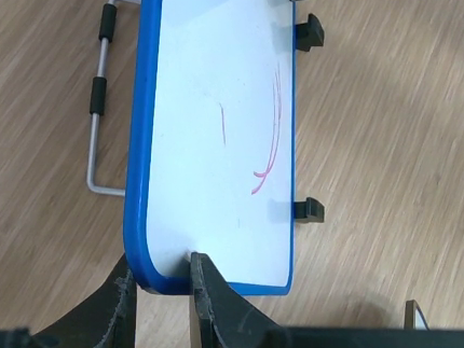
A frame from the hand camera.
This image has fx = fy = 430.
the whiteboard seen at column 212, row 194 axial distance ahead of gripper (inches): 1.1
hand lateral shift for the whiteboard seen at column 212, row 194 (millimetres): 18 to the right
